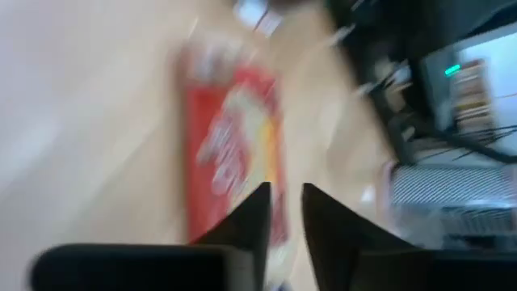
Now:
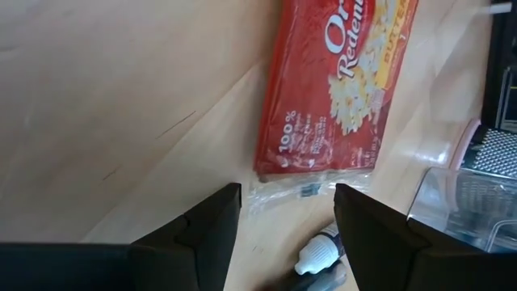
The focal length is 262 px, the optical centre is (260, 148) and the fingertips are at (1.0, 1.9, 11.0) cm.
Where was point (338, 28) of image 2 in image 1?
[221, 181]
